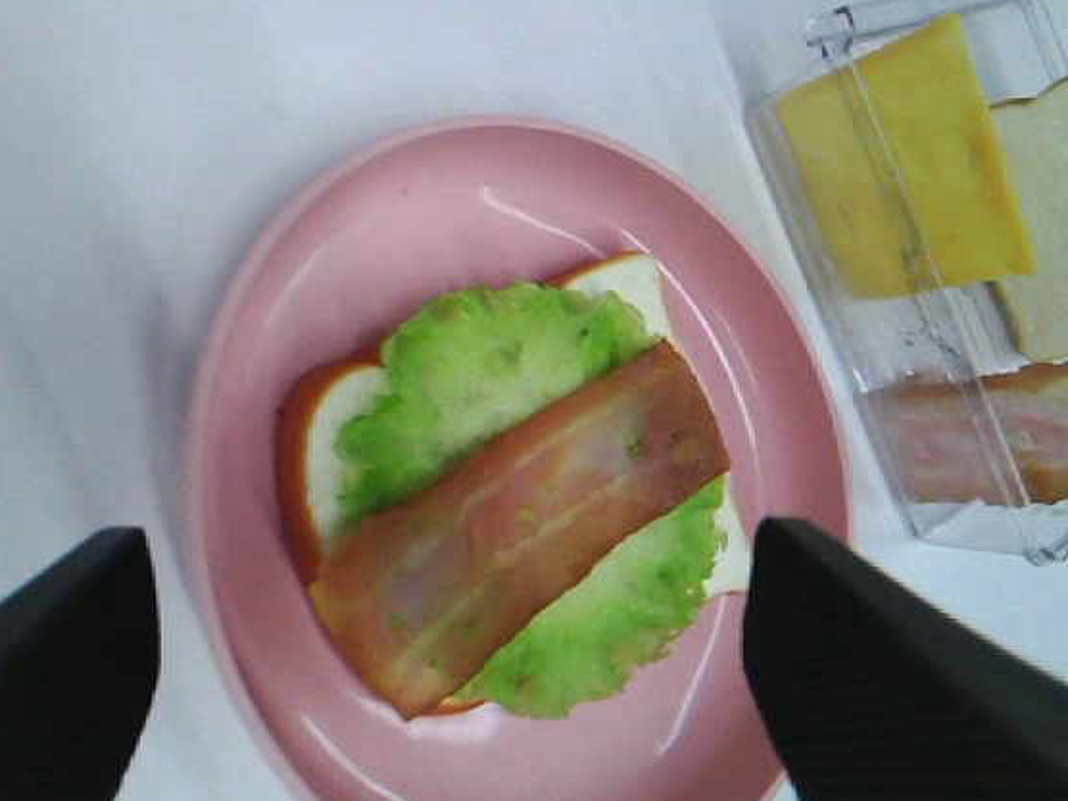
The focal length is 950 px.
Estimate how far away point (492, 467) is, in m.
0.244
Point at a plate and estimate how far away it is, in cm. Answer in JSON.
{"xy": [450, 204], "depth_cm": 27.9}
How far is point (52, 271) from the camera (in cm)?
23.4
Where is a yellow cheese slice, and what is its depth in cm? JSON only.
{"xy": [924, 93], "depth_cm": 29.7}
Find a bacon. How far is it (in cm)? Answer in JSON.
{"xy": [442, 575], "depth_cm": 23.2}
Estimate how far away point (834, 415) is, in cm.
30.5
